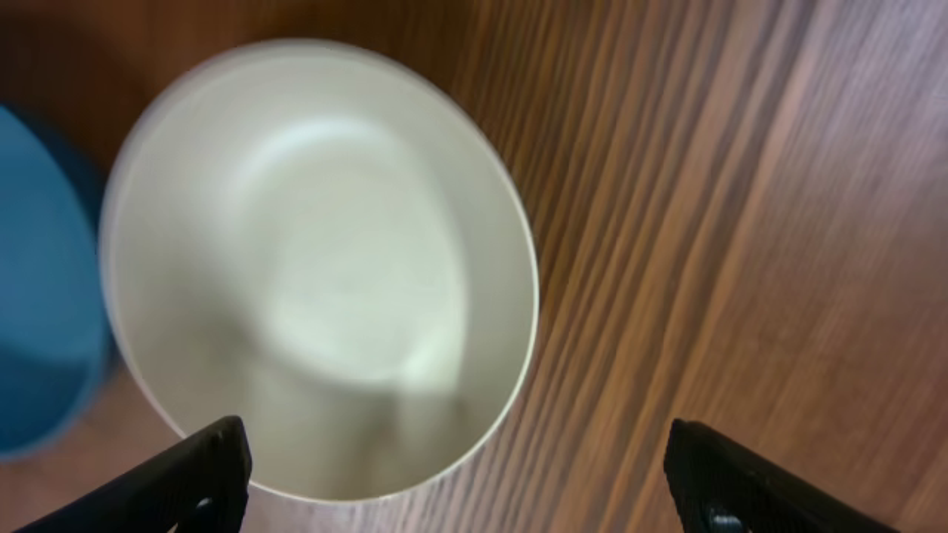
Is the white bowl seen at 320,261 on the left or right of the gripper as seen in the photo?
Hmm, left.

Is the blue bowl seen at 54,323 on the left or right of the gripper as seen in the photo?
Hmm, left.

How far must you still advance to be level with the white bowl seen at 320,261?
I'd say 159 mm.

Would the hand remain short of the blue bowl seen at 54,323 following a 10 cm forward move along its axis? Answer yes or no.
yes

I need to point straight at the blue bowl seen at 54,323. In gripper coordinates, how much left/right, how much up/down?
Go 255 mm left and 82 mm down.

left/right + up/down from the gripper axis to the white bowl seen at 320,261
It's 80 mm left and 33 mm down.

